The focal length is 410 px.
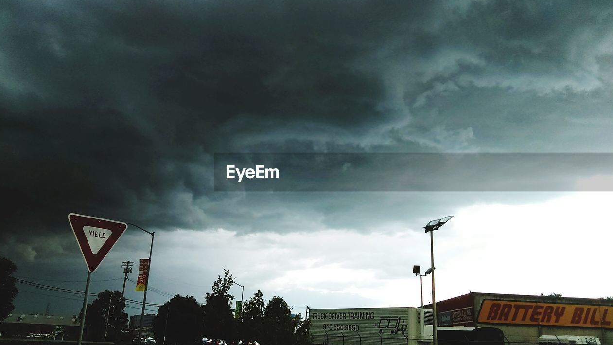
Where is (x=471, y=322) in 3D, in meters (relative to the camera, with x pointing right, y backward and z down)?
(19.04, -46.94, 17.35)

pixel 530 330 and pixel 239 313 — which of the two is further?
pixel 239 313

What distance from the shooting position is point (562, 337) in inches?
1504

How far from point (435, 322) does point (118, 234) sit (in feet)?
76.2

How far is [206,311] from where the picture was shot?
71.0 meters

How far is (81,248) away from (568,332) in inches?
2178

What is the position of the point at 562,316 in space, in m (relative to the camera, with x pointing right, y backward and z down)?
(29.45, -46.77, 16.56)

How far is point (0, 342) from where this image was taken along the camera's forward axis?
57622 mm

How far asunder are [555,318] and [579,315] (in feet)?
9.44

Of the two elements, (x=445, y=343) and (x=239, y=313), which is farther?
(x=239, y=313)

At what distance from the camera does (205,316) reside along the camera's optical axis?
7521 cm

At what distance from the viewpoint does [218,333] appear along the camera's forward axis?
243 ft

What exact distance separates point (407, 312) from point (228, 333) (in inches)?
1822

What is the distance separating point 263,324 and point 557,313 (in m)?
34.9

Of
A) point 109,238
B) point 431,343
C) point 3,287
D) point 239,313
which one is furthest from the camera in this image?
point 3,287

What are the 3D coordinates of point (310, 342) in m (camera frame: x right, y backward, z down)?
(0.38, -40.35, 16.88)

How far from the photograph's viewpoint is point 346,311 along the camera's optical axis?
41055 mm

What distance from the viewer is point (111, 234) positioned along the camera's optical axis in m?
6.17

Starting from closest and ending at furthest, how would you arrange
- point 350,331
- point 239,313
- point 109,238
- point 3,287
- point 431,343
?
point 109,238 < point 431,343 < point 350,331 < point 239,313 < point 3,287

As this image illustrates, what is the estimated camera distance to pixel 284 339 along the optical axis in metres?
32.8

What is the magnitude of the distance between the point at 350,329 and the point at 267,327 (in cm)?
1013

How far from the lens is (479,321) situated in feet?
151

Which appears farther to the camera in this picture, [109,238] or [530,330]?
[530,330]
